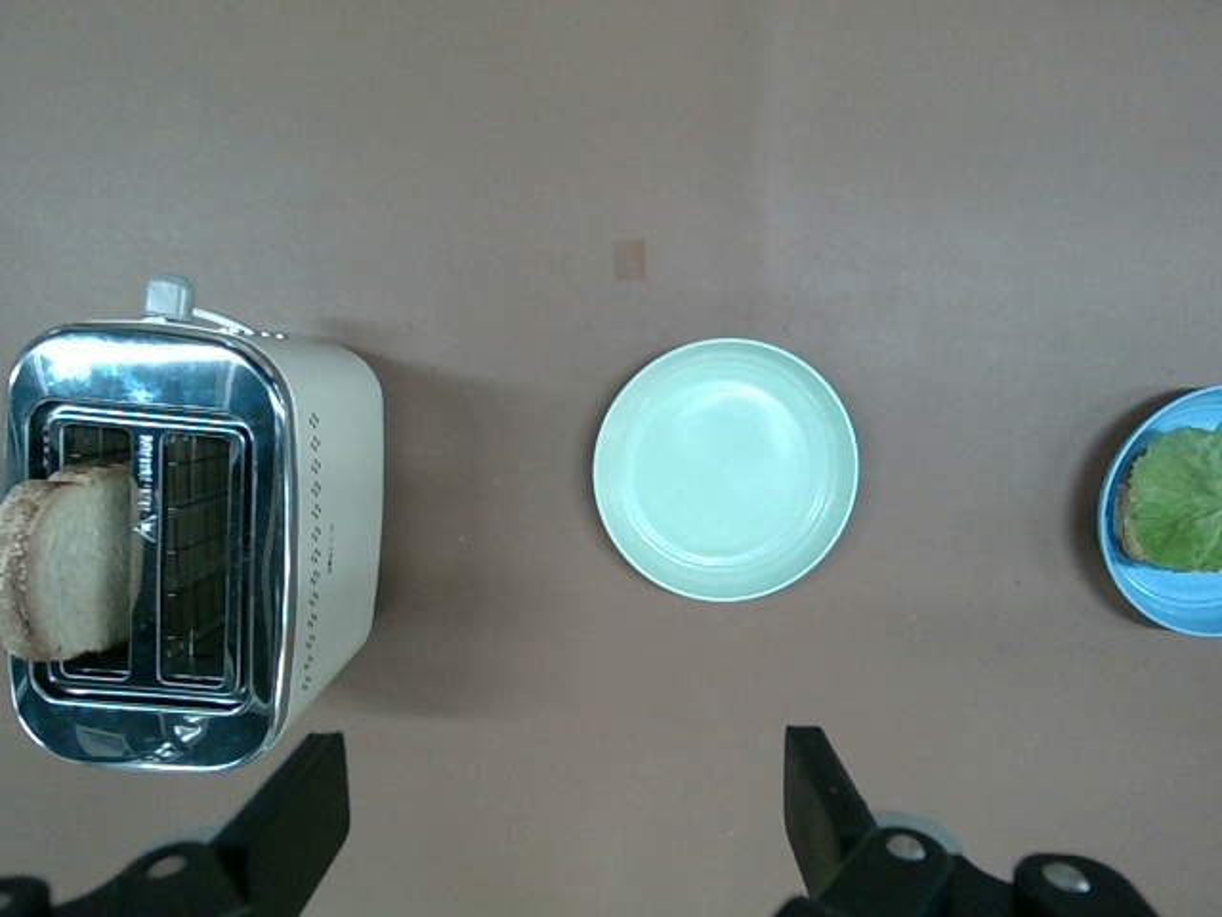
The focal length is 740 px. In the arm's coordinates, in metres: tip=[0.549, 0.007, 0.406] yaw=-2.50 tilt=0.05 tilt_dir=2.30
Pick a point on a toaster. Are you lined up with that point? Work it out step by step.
Toaster: at (316, 554)
Going straight down, the gripper lands at: (601, 476)
Gap right in the picture ≈ -0.166 m
Gap up in the picture ≈ -0.023 m
Picture right, in the arm's axes = (cos(yaw), sin(yaw)) = (cos(-2.50), sin(-2.50)) = (-0.801, -0.598)
Picture up, in the arm's axes = (-sin(yaw), cos(yaw)) = (0.598, -0.801)
Move = gap right × picture right + gap up × picture up = -0.166 × (-0.801, -0.598) + (-0.023) × (0.598, -0.801) = (0.119, 0.118) m
New position = tip + move = (0.549, 0.007) + (0.119, 0.118) = (0.668, 0.125) m
Distance to move = √(0.119² + 0.118²) = 0.168 m
Lined up (within 0.02 m)? 0.168 ≥ 0.02, so no
